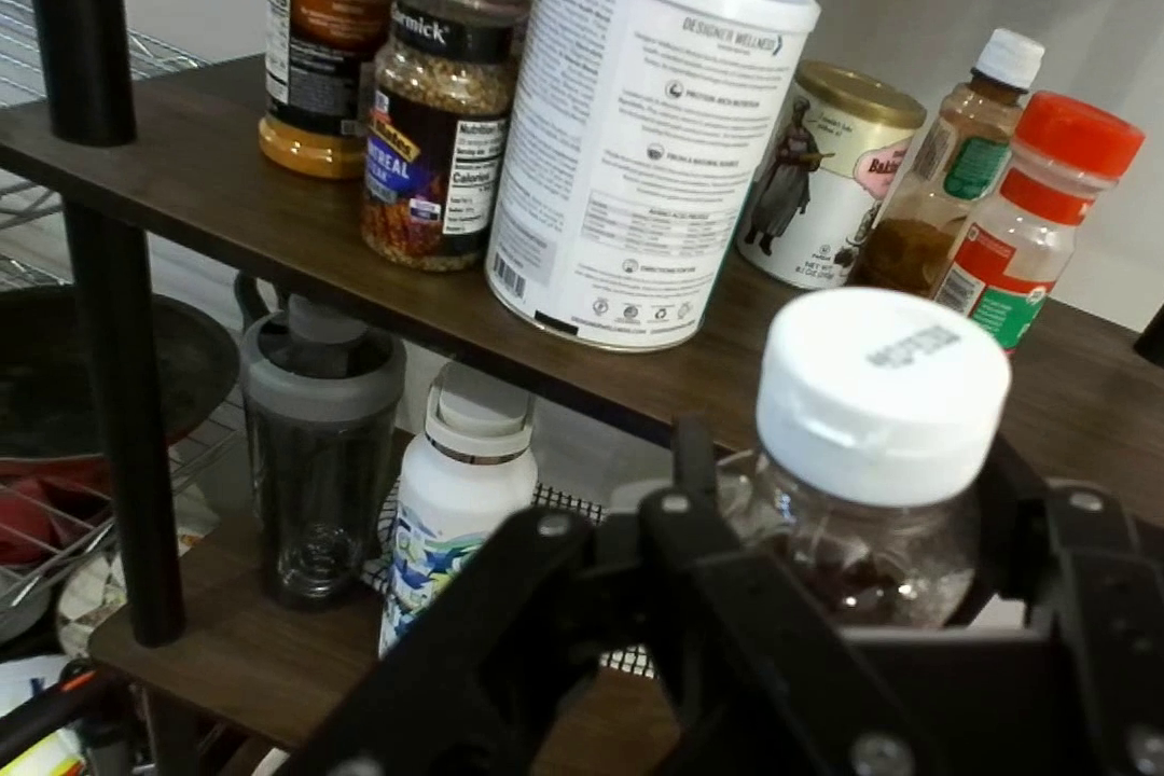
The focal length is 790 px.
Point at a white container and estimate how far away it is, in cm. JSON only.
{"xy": [650, 162], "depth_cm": 27.7}
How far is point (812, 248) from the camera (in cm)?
41.4
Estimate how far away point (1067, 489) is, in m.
0.130
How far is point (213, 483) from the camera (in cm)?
103.0
